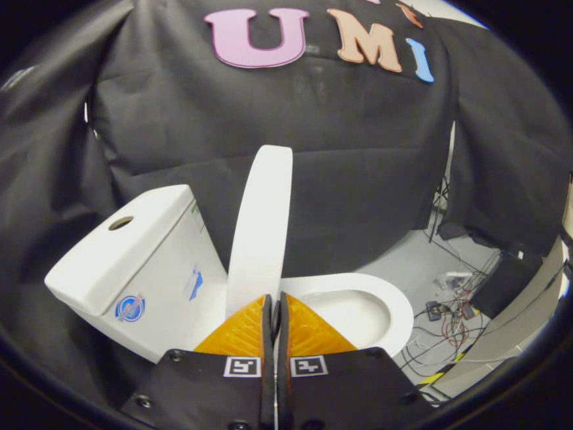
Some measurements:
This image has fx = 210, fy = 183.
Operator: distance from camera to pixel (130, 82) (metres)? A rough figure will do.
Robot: 0.36 metres
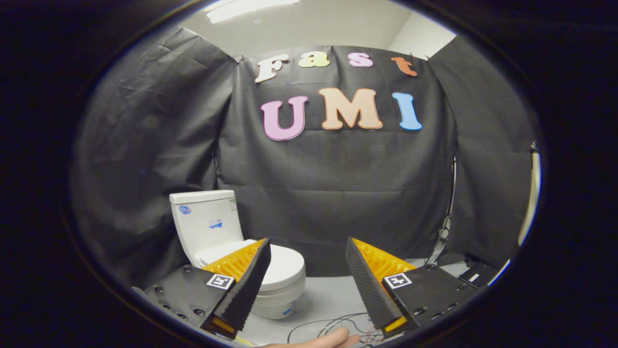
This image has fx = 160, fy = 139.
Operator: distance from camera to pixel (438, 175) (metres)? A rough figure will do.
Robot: 0.70 metres
